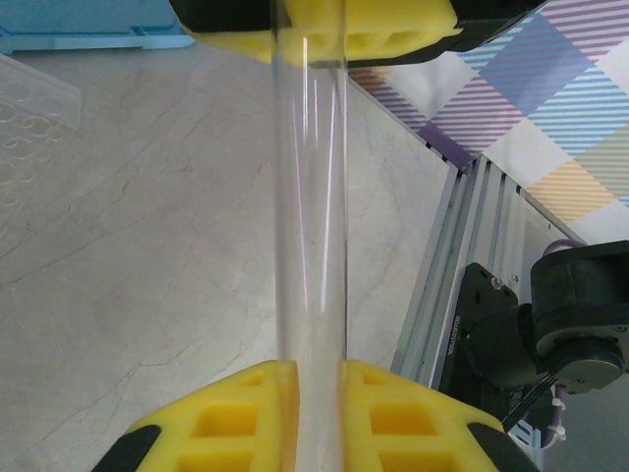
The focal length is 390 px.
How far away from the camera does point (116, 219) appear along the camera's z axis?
10.21 inches

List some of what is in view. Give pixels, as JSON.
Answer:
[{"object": "thin clear tube", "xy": [311, 197]}, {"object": "clear holed rack", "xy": [25, 128]}]

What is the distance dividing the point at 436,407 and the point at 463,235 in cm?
40.8

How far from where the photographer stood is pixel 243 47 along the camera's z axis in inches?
3.27

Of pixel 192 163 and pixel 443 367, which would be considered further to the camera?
pixel 443 367

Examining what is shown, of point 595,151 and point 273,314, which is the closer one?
point 273,314

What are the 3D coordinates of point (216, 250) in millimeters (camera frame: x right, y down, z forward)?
(-68, 9, 285)

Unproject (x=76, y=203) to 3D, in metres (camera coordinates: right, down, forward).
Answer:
(-0.153, -0.023, 0.251)

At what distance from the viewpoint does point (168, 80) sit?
33.8cm

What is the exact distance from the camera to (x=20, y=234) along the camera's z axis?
22.7 cm

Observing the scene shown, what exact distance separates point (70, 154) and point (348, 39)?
249 mm

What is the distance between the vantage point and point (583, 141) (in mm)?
493

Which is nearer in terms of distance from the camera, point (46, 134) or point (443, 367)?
point (46, 134)

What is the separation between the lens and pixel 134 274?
0.249m

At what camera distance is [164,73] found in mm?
340

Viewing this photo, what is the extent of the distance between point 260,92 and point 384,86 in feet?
0.779

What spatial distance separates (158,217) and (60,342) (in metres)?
0.100

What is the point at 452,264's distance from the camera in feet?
1.355
